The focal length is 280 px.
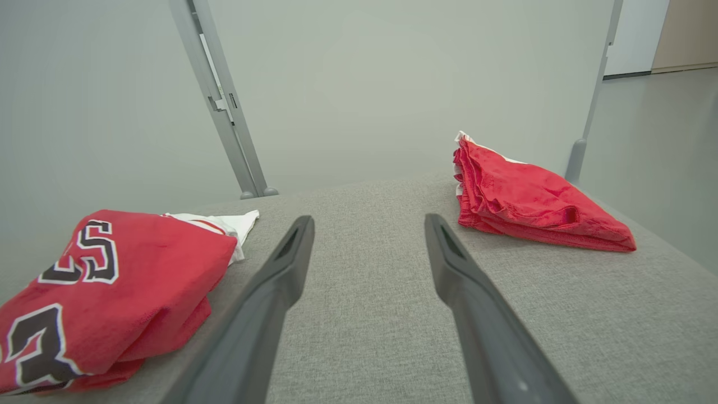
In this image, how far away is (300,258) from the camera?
90 millimetres

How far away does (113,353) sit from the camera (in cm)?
17.0

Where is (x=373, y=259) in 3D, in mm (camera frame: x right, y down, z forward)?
(15, 60, 283)

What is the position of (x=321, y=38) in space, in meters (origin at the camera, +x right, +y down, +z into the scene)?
(-0.086, -0.374, 0.634)

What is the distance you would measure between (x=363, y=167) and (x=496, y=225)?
54.6cm

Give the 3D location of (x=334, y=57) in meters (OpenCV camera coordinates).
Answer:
(-0.058, -0.341, 0.655)

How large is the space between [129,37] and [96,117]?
223 mm

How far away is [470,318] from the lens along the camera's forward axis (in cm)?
6.8

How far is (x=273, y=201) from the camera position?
444 mm

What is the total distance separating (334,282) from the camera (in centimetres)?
26.2

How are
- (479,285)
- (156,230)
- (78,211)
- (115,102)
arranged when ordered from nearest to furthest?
(479,285) < (156,230) < (115,102) < (78,211)

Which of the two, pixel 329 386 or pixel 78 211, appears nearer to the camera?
pixel 329 386

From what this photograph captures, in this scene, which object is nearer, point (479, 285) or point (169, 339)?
point (479, 285)

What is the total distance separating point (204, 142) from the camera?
0.725 metres

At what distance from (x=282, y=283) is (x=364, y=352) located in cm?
15.1

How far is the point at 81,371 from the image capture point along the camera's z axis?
0.533ft

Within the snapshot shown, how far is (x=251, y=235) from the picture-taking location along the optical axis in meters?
0.347

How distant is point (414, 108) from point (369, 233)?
51.4cm

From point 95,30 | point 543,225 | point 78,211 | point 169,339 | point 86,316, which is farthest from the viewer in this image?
point 78,211

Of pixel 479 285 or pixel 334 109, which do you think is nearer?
pixel 479 285

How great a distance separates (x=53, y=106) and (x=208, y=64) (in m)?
0.411

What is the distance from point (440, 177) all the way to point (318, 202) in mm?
198

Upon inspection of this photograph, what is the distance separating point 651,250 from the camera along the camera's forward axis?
256 millimetres
